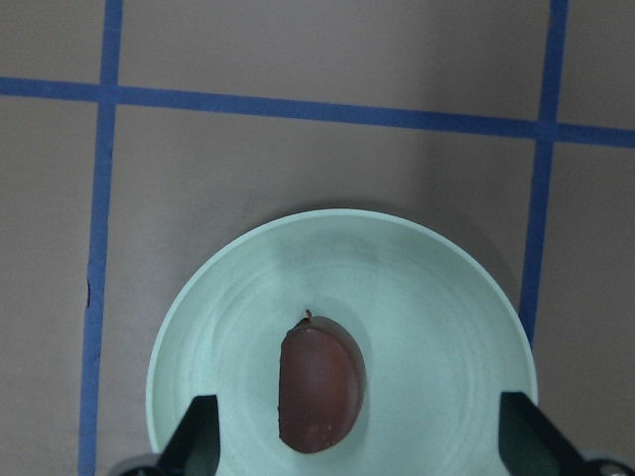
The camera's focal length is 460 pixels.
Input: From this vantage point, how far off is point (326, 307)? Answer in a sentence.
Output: Point (326, 307) sits about 25.3 centimeters away.
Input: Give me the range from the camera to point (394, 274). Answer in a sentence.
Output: I'd estimate 25.0 centimeters.
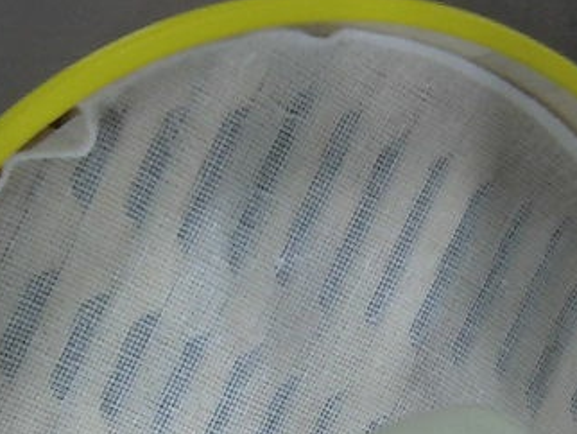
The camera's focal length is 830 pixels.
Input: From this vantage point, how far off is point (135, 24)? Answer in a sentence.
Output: Point (135, 24) sits about 23.7 centimeters away.
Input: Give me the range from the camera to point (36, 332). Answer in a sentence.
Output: I'd estimate 21.5 centimeters.
